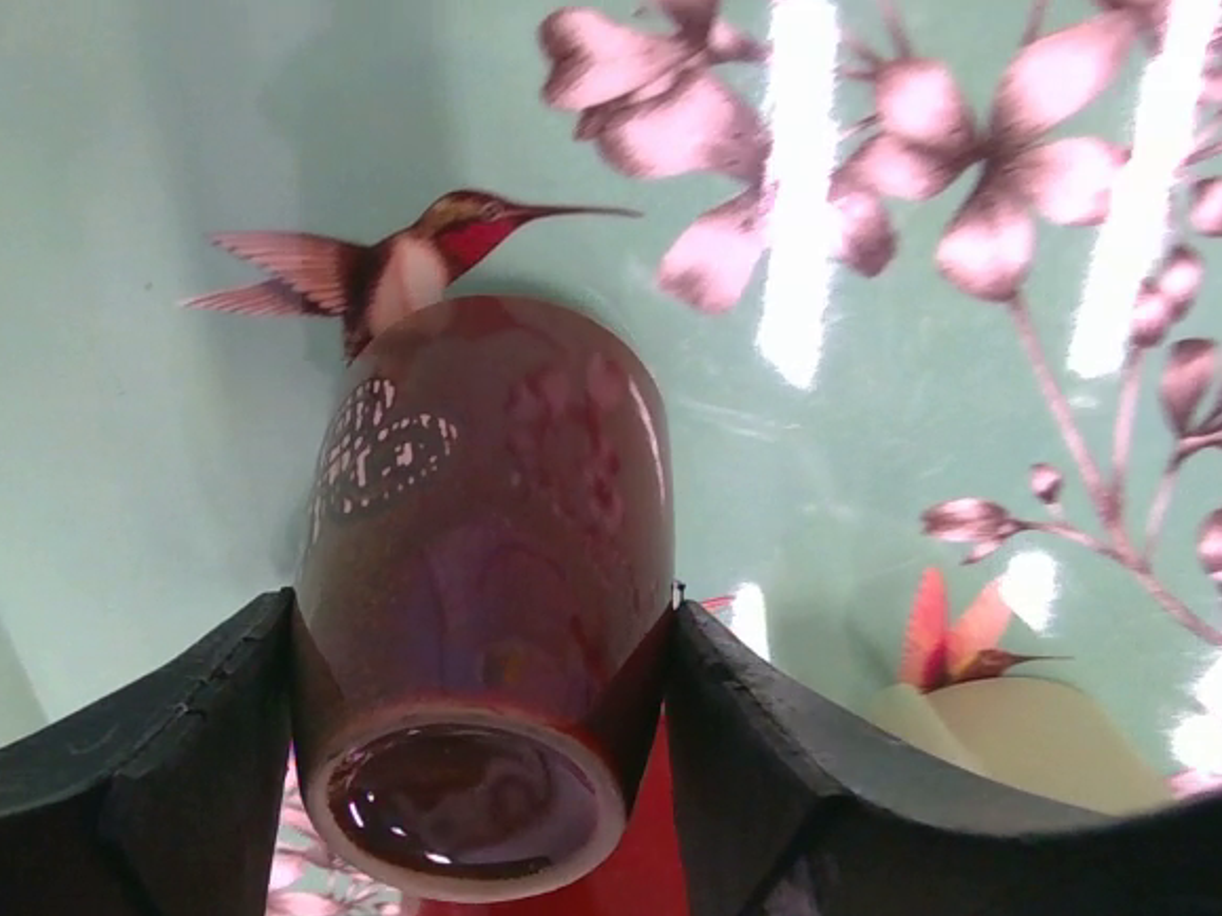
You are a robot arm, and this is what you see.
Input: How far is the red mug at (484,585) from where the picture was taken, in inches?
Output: about 4.4 in
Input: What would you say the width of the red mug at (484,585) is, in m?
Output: about 0.053 m
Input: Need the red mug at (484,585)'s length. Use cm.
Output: about 9.5 cm
